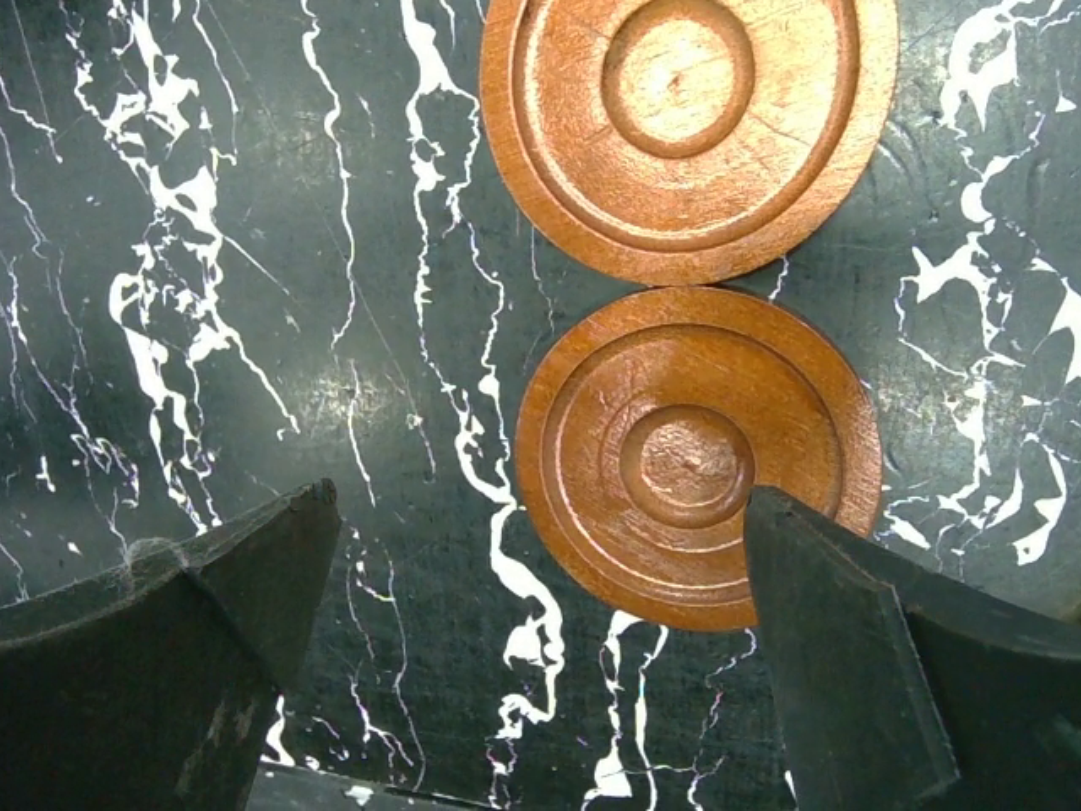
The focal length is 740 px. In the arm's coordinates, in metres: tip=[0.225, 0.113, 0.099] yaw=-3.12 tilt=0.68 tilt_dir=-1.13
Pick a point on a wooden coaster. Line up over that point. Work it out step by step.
Wooden coaster: at (698, 401)
Going straight down, the gripper lands at: (624, 404)
Offset right in the image ≈ 0.022 m
Offset up in the image ≈ 0.003 m
Image right, in the arm's axes = (cos(yaw), sin(yaw)) = (cos(-3.12), sin(-3.12)) = (-1.000, -0.022)
Image up, in the arm's axes = (-sin(yaw), cos(yaw)) = (0.022, -1.000)
Move = offset right × image right + offset up × image up = 0.022 × (-1.000, -0.022) + 0.003 × (0.022, -1.000) = (-0.022, -0.003) m
New position = tip + move = (0.225, 0.113) + (-0.022, -0.003) = (0.203, 0.110) m
Distance to move = √((-0.022)² + (-0.003)²) = 0.022 m
Lined up already (within 0.02 m)? 0.022 ≥ 0.02, so no
